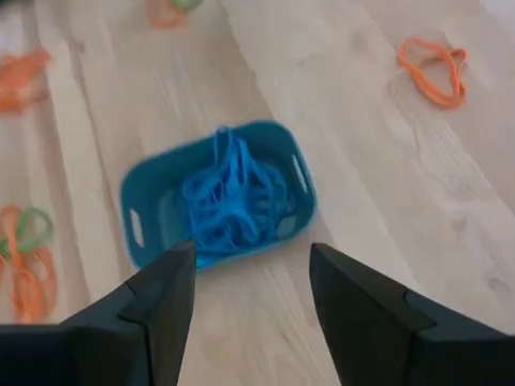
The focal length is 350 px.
**how far ahead along the gripper direction is the teal basket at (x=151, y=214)**
21.1 cm.

**If you want to line up with the teal basket, is it a left or a right move?**
Left.

